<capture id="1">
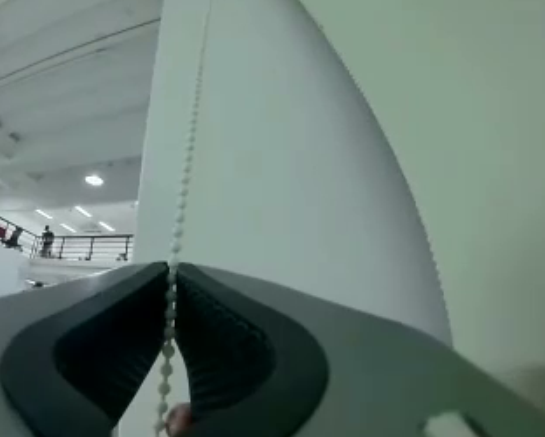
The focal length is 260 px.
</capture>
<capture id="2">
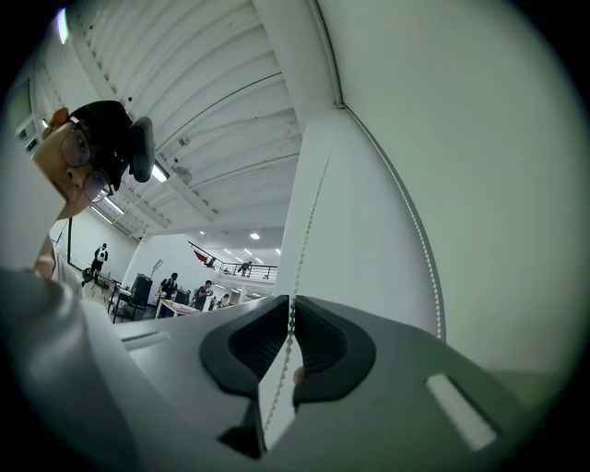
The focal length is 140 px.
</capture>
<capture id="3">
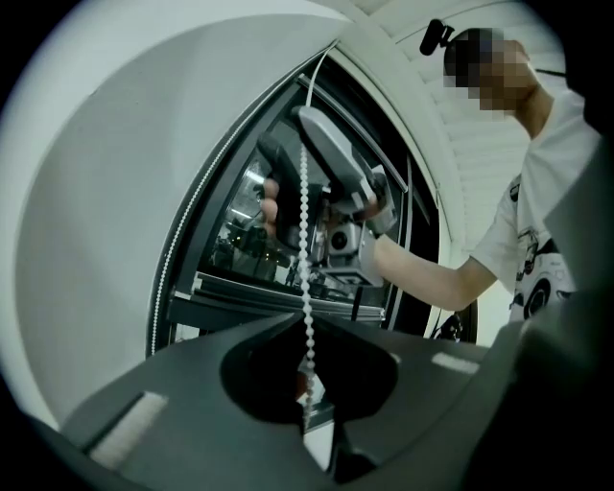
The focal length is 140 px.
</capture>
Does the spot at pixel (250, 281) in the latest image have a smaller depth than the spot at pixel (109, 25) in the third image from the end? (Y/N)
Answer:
Y
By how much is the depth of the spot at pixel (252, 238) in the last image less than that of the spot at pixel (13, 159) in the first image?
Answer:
1.07 m
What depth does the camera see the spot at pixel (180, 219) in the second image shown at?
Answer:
2.44 m
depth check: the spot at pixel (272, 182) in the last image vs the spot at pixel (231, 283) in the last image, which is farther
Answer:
the spot at pixel (231, 283) in the last image
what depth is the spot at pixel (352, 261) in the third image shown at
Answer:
0.13 m
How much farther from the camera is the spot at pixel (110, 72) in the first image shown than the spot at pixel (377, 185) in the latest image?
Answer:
0.98 m
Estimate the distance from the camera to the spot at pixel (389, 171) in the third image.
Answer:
0.61 m
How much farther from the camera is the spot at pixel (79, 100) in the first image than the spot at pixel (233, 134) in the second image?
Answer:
0.18 m
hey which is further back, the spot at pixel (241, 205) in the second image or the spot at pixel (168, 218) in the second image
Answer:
the spot at pixel (168, 218) in the second image
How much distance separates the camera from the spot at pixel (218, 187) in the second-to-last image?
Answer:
1.65 m
